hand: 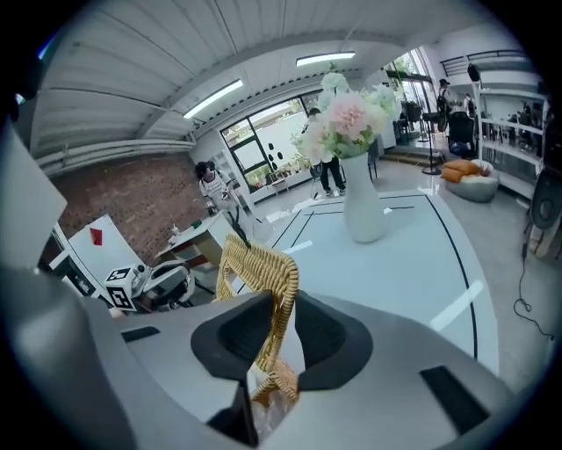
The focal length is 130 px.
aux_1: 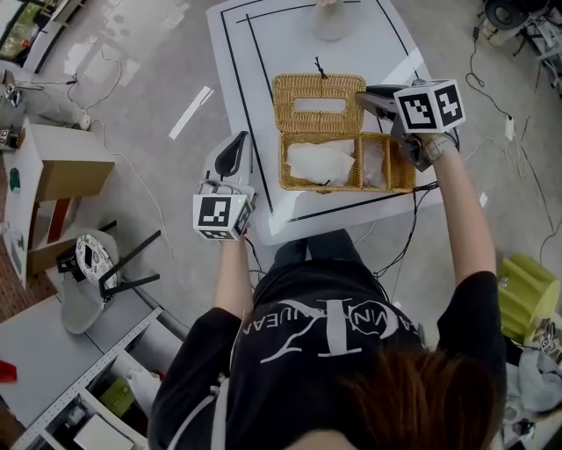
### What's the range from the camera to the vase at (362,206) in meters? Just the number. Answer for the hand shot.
0.25

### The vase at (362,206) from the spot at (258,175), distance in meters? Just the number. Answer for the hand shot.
4.34

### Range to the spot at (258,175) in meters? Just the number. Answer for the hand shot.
4.16

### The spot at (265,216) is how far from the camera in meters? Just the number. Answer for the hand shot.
3.10

